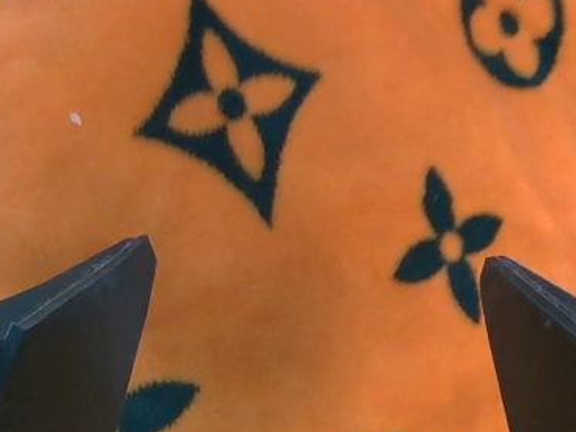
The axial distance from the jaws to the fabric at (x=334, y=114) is 7.1 cm.
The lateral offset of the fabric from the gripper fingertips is 0.5 cm to the right.
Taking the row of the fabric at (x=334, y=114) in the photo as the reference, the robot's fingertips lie below it.
